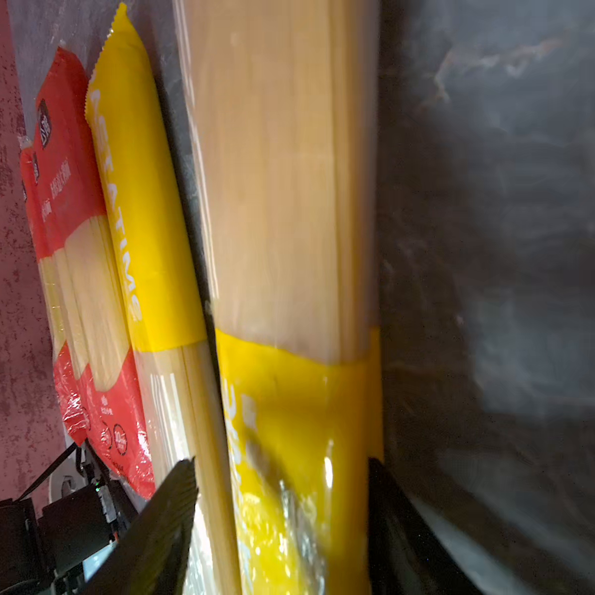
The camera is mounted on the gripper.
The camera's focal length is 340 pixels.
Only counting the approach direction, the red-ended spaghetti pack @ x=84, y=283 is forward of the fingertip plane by 16.1 centimeters.
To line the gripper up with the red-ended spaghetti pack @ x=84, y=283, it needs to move 13.5 centimeters left.
